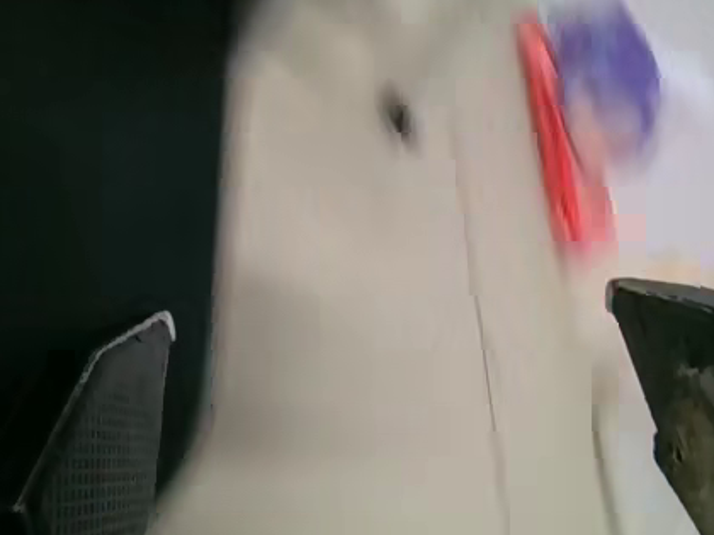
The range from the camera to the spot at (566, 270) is 511 millimeters.
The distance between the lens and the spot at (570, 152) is 545 millimeters.
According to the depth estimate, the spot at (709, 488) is 76 millimeters from the camera.
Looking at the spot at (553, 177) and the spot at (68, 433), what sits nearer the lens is the spot at (68, 433).
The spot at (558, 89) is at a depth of 560 millimeters.
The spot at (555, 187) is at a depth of 529 millimeters.
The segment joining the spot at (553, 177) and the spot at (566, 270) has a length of 77 millimeters.
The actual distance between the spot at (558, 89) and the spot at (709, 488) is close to 530 millimeters.
